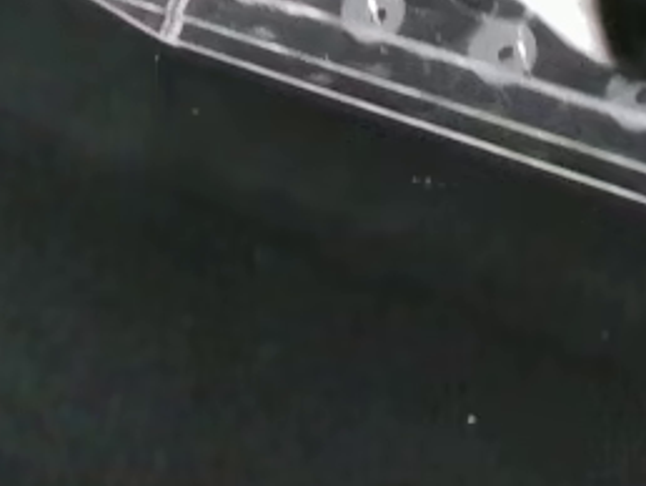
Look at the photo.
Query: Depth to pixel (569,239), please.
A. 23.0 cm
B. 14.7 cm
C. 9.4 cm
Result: A.
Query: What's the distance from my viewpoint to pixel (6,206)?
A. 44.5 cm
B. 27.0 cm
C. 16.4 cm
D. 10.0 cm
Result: B.
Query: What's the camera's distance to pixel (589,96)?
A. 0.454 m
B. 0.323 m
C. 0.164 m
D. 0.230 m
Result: D.
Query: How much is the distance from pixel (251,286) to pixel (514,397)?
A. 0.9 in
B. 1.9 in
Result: B.
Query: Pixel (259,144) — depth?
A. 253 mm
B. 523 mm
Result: A.
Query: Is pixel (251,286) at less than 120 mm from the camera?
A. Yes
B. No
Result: B.
